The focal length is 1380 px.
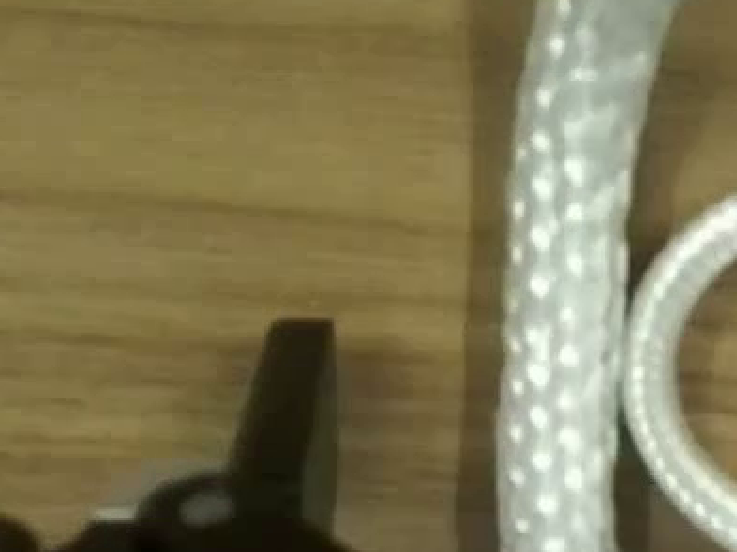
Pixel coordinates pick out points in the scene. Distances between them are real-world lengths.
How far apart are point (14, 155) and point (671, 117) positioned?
77mm

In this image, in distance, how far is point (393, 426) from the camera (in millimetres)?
171

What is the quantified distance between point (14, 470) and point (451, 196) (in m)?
0.064

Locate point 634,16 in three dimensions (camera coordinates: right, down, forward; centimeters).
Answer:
(2.8, -2.7, 14.1)

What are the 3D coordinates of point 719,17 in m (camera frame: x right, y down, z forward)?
(0.040, -0.030, 0.155)

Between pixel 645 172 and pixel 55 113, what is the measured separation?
0.069 m

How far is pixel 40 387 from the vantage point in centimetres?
17.1

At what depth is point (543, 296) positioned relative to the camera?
157 mm

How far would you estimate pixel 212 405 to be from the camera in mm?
171

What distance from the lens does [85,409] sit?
0.172 m

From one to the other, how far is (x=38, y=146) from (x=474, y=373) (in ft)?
0.191

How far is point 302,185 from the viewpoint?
163 mm

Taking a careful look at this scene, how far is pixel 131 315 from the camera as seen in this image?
0.168 metres

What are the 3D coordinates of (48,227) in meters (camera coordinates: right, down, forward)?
(-0.038, -0.006, 0.166)

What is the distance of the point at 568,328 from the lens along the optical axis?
15.8 centimetres

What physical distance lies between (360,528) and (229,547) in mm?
64

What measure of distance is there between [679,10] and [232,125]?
5.3 centimetres

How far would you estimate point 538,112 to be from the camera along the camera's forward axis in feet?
0.493
